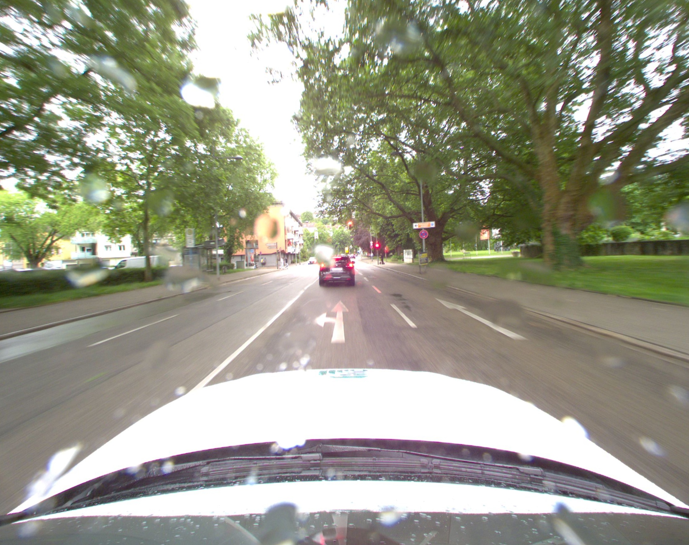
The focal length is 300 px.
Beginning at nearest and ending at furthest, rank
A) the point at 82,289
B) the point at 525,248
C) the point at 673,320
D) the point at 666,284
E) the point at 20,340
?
the point at 673,320
the point at 20,340
the point at 666,284
the point at 82,289
the point at 525,248

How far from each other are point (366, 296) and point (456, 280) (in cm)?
641

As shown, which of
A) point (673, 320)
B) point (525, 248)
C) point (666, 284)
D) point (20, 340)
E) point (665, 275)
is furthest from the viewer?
point (525, 248)

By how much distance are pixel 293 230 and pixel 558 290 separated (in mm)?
67623

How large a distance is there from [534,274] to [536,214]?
128 inches

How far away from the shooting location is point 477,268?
2039cm

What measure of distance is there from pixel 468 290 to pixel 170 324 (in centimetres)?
1031

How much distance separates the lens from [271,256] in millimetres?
56525

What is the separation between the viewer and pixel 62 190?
22.7 m

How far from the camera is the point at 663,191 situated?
14.7 m

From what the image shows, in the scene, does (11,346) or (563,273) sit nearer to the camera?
(11,346)

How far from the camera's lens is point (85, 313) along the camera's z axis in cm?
985

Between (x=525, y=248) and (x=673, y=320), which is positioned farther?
(x=525, y=248)

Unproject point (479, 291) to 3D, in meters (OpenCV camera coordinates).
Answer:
(5.05, 0.68, 11.52)

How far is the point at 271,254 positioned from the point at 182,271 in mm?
32367

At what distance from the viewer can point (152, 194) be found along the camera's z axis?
19.3 metres

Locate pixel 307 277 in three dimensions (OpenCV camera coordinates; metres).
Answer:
(-2.65, 0.36, 21.28)

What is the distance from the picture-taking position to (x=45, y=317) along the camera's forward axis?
9.29 m

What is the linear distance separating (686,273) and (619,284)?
15.2ft

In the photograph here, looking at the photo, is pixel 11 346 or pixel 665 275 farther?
pixel 665 275

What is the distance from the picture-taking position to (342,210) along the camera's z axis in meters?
34.8

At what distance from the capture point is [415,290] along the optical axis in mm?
13085

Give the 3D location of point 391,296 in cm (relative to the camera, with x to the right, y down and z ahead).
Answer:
(170, 86, 1106)
